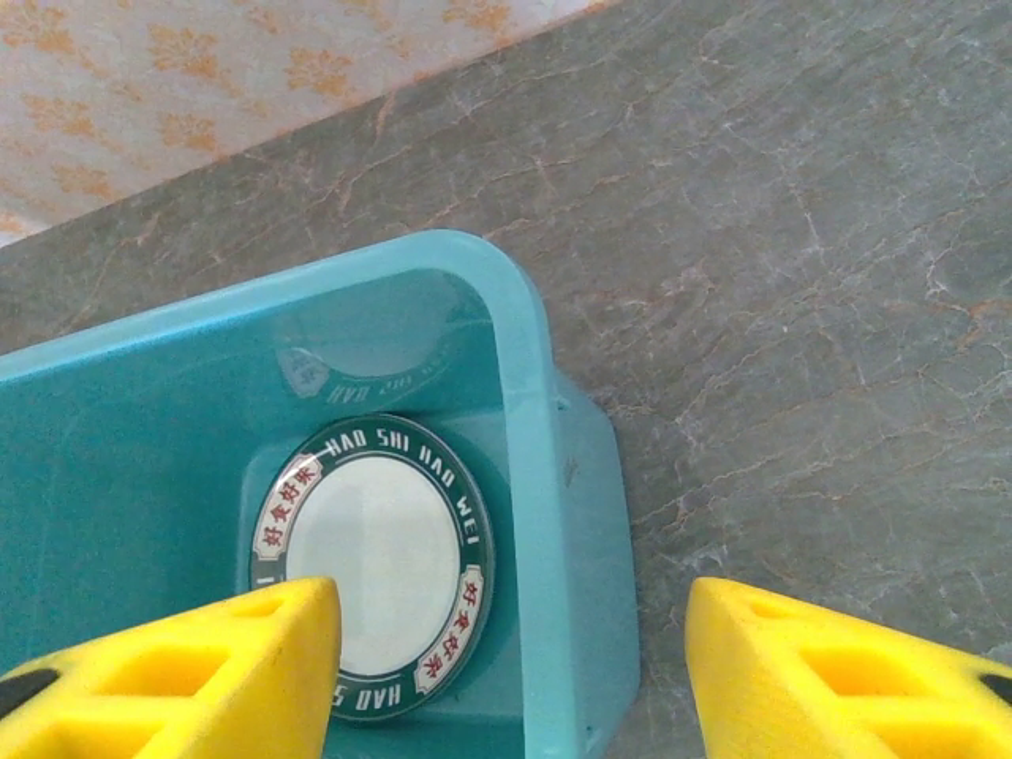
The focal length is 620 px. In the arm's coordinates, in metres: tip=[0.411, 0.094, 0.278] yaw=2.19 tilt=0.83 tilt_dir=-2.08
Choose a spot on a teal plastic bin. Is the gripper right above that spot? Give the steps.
Teal plastic bin: pixel (149, 426)
Going straight down, the gripper lands at: (725, 563)
Gap right in the picture ≈ -0.316 m
Gap up in the picture ≈ 0.079 m
Picture right, in the arm's axes = (cos(yaw), sin(yaw)) = (cos(2.19), sin(2.19)) = (-0.580, 0.814)
Picture up, in the arm's axes = (-sin(yaw), cos(yaw)) = (-0.814, -0.580)
Move = gap right × picture right + gap up × picture up = -0.316 × (-0.580, 0.814) + 0.079 × (-0.814, -0.580) = (0.119, -0.303) m
New position = tip + move = (0.411, 0.094) + (0.119, -0.303) = (0.530, -0.209) m
Length of the move = √(0.119² + (-0.303)²) = 0.326 m
Lined up (within 0.02 m)? 0.326 ≥ 0.02, so no
